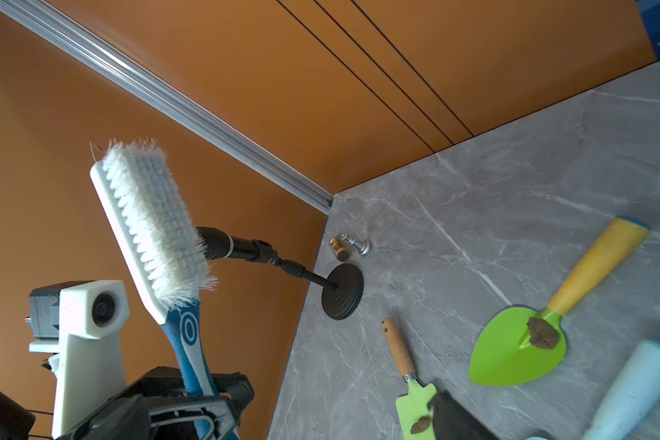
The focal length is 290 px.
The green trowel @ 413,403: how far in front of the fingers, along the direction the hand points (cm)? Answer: 20.0cm
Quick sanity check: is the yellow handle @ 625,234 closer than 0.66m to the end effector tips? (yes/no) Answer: Yes
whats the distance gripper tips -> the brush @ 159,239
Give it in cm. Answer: 10.6cm
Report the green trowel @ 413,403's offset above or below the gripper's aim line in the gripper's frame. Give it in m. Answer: Down by 0.265m
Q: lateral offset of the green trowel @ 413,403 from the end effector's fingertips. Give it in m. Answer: Right by 0.168m
